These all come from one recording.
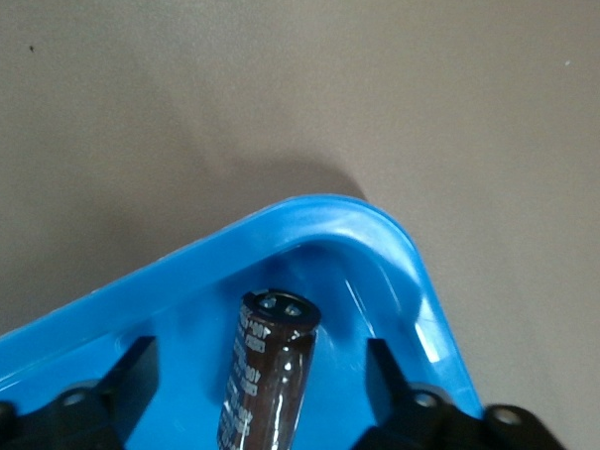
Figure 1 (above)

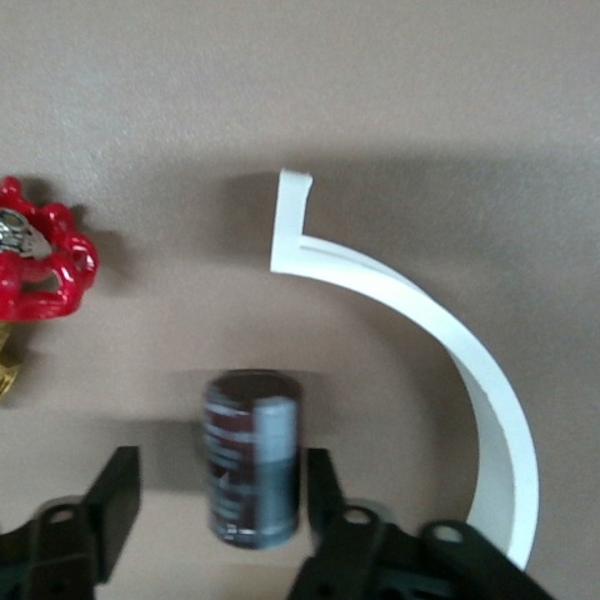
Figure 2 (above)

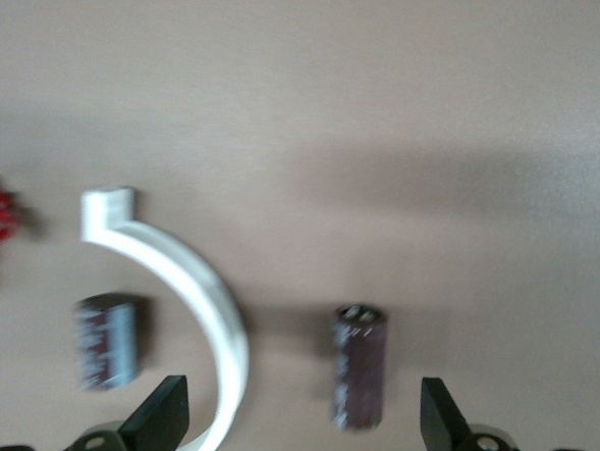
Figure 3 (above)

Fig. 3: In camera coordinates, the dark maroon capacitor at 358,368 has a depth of 21 cm.
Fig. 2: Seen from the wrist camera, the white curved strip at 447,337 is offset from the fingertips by 6 cm to the right.
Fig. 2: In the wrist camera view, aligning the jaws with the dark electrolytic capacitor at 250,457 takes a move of 1 cm to the right and 2 cm up.
